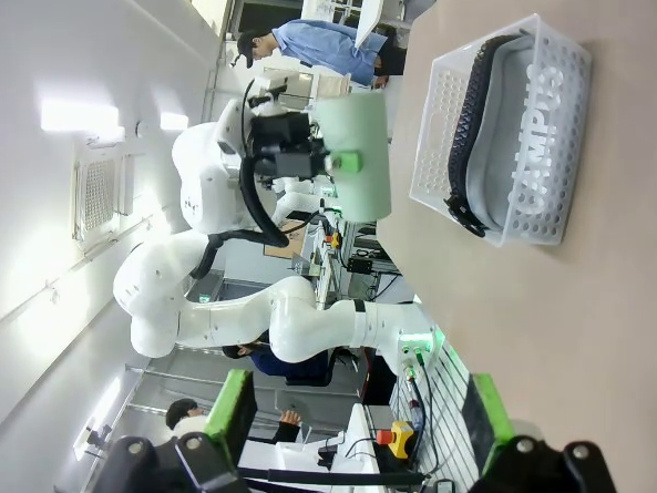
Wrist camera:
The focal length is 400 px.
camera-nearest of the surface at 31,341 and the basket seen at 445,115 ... the basket seen at 445,115
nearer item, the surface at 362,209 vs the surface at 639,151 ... the surface at 639,151
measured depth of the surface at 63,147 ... 2.1 metres
